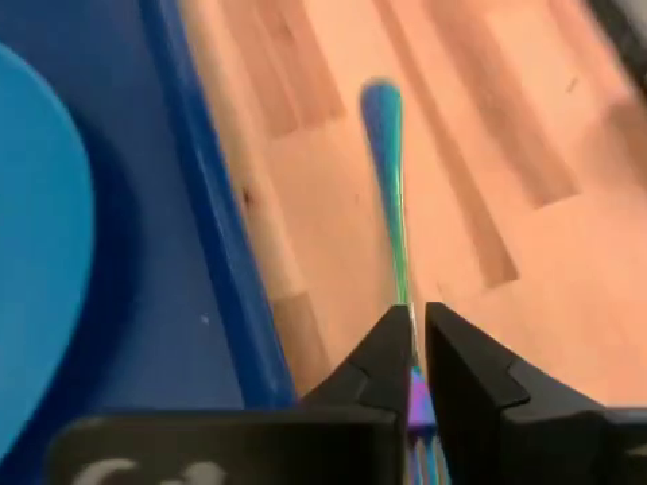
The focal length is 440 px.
<question>what correction lines the end effector up with the plate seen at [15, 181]? horizontal and vertical</question>
<answer>Left 15.9 centimeters; up 2.0 centimeters</answer>
